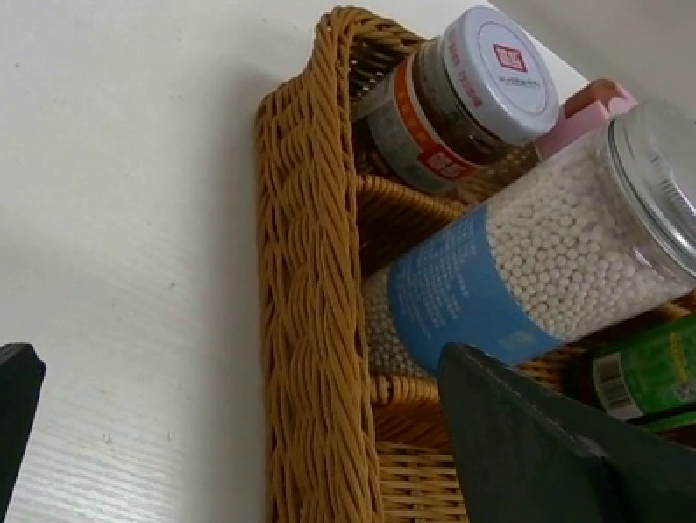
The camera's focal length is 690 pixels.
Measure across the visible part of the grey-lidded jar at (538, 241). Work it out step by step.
Real size ≈ 5.5 cm
Endpoints: (511, 187), (585, 335)
Apparent size = sqrt((585 - 511)^2 + (335 - 187)^2) = 165 px
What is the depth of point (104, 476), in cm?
23.2
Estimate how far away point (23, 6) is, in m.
0.294
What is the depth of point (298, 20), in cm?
39.8
